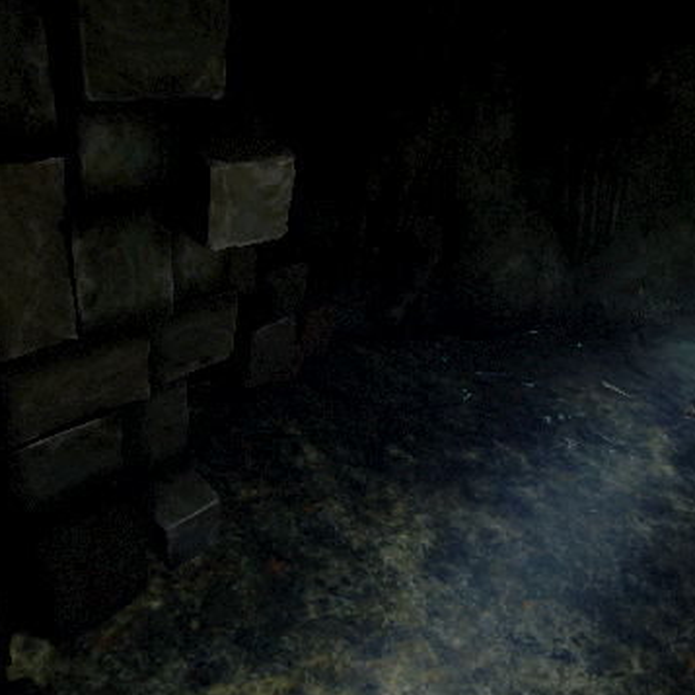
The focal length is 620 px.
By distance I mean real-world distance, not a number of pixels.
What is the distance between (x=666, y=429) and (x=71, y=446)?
467 cm

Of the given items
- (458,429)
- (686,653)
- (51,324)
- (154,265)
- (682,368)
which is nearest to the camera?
(51,324)

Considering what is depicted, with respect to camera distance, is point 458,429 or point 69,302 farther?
point 458,429

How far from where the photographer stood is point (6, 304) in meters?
2.03

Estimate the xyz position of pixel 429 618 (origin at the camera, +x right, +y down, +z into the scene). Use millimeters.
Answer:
(420, 1390, 3046)

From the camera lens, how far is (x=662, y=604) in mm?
3326

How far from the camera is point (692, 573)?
11.7 feet

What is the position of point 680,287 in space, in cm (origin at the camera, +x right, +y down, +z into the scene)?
(432, -76, 784)

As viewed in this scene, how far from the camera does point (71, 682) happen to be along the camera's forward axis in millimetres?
2513

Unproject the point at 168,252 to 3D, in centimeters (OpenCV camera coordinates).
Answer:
(-64, -33, 235)

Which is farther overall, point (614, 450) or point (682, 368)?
point (682, 368)

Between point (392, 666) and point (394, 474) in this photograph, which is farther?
point (394, 474)

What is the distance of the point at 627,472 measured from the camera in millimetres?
4432

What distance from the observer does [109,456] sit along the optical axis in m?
2.60

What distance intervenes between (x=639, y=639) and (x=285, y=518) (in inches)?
79.6

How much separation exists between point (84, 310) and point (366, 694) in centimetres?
199

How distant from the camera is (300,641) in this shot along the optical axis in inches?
112

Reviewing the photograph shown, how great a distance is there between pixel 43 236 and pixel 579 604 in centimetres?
307

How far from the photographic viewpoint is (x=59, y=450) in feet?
7.86

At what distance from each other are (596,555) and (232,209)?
2942mm

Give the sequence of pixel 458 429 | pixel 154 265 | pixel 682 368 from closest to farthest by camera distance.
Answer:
pixel 154 265 → pixel 458 429 → pixel 682 368

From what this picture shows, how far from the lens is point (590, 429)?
4887 millimetres

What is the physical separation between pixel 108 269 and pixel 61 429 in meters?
0.65
